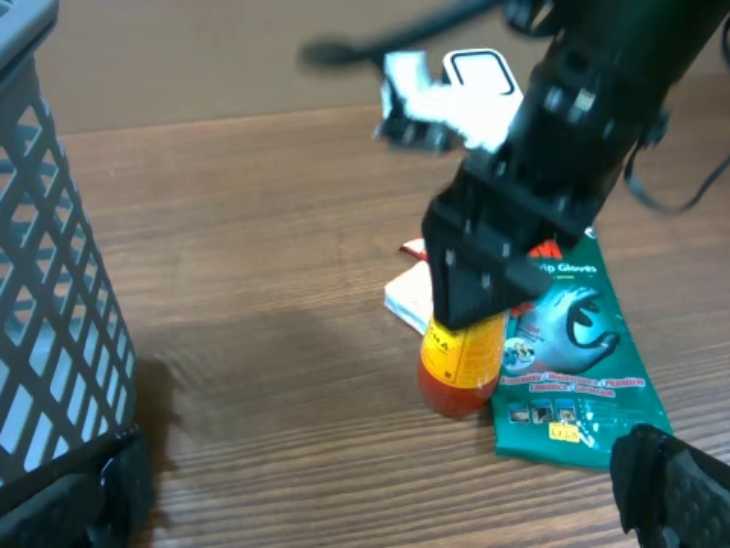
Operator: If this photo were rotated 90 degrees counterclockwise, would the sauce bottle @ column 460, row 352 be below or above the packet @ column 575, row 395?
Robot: Below.
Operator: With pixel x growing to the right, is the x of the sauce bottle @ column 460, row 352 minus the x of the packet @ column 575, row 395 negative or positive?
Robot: Negative.
